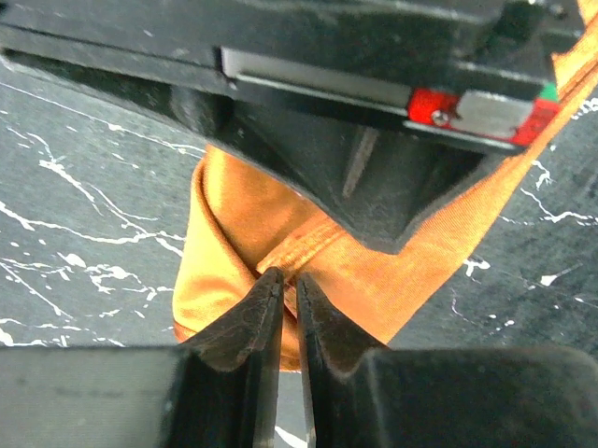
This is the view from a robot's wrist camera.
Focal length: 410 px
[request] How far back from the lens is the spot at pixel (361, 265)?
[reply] 150 mm.
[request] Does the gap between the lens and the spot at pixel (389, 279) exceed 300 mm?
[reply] No.
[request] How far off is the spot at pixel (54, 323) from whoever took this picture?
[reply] 205 mm.
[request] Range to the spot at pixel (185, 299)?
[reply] 167 mm.
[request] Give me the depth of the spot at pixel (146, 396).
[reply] 31 mm.
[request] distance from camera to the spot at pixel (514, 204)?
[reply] 169 mm.
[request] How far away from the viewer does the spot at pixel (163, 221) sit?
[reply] 183 mm.
